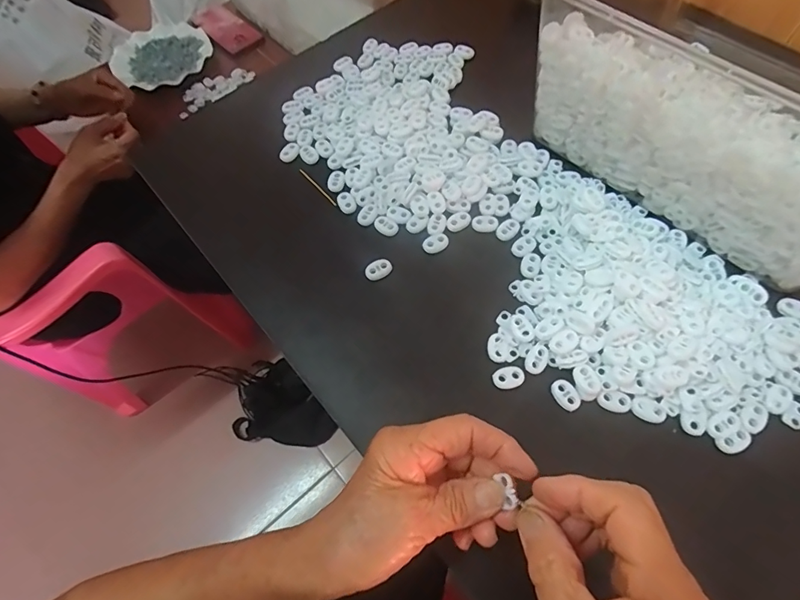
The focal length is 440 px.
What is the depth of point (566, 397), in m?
0.309
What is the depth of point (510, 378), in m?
0.316
